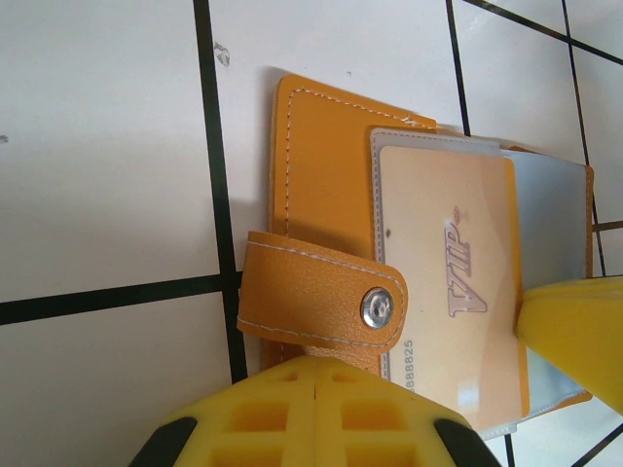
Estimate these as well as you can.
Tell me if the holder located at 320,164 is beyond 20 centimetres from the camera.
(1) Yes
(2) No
2
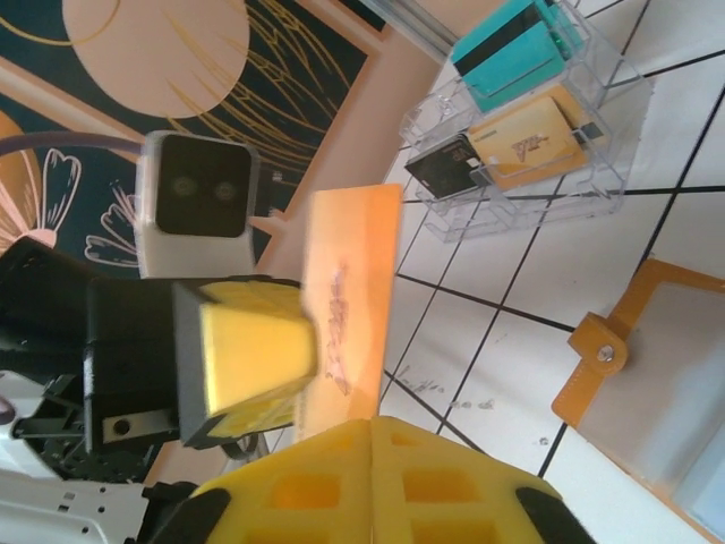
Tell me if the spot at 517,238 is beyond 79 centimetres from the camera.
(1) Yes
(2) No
2
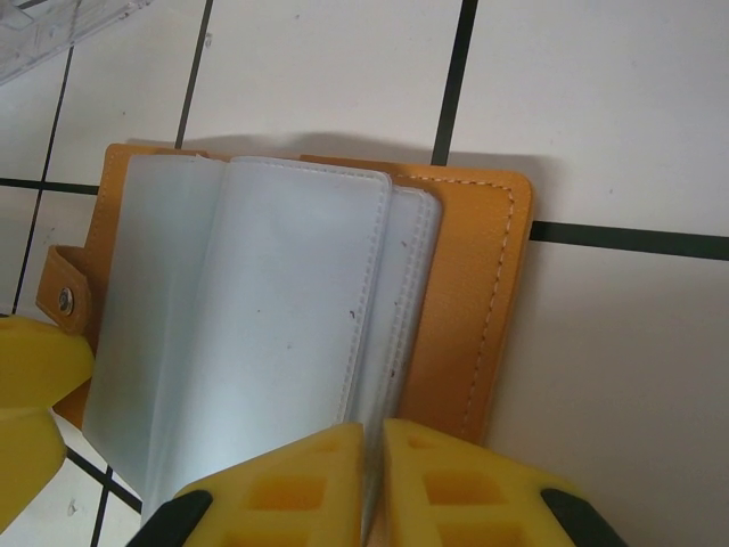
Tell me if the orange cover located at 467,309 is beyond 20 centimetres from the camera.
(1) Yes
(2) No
2
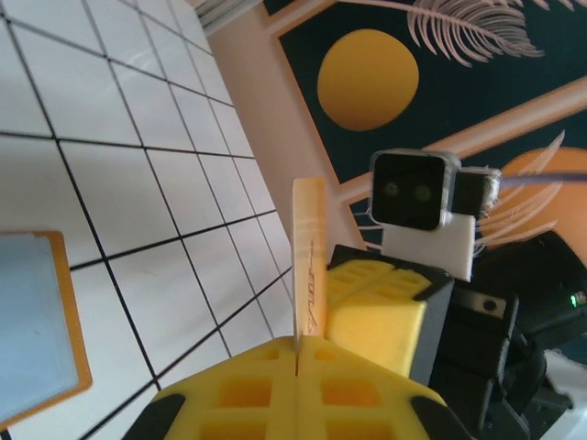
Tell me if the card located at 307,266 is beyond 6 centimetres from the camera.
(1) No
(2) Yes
2
